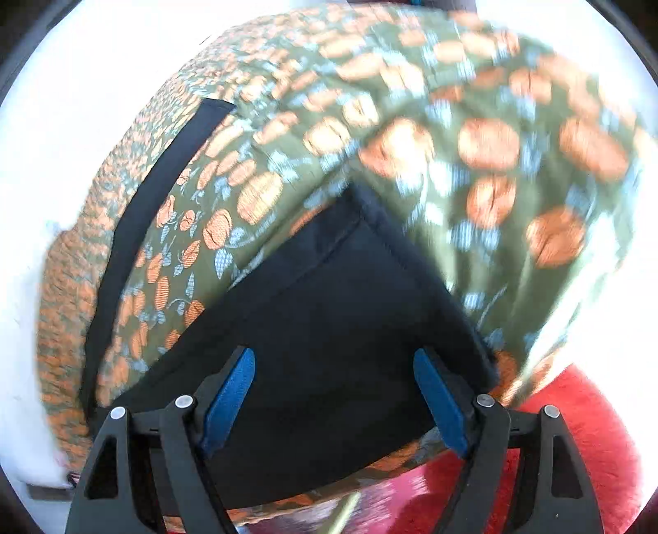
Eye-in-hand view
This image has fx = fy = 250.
**Depth-wise, the spot at [480, 363] or the spot at [345, 242]: which comes first? Answer in a sentence.**
Comparing the spot at [480, 363] and the spot at [345, 242], the smaller distance from the camera belongs to the spot at [480, 363].

**What depth would a depth sensor at the camera report for the spot at [253, 222]? Answer in a sentence.**
The distance from the camera to the spot at [253, 222] is 177 mm.

**Distance of the spot at [338, 222] from the lens? Answer in a sentence.**
The camera is separated from the spot at [338, 222] by 129 mm.

**Depth reading at the spot at [258, 284]? Answer in a sentence.**
Measured from the camera, the spot at [258, 284] is 147 mm away.

